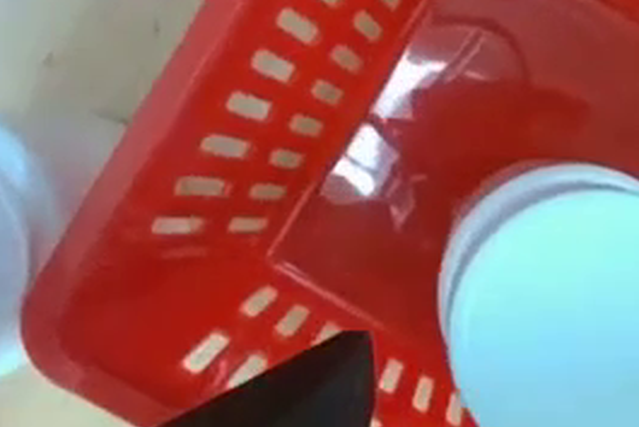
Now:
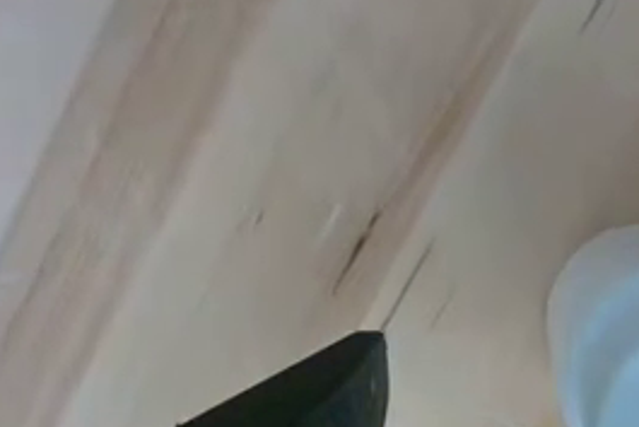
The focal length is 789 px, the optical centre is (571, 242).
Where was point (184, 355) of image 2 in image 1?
out of view
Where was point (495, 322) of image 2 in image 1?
out of view
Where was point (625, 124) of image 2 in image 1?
out of view
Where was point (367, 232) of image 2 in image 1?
out of view
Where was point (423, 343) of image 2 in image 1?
out of view
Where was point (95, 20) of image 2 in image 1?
out of view
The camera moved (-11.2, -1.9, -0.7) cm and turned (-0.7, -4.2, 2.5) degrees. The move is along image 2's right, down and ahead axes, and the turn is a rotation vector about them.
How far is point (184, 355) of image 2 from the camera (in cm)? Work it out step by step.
Same point in image 1: out of view, so can't triangulate
Depth ≈ 16.1 cm
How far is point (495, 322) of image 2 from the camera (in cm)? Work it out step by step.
Same point in image 1: out of view, so can't triangulate
Depth ≈ 16.6 cm
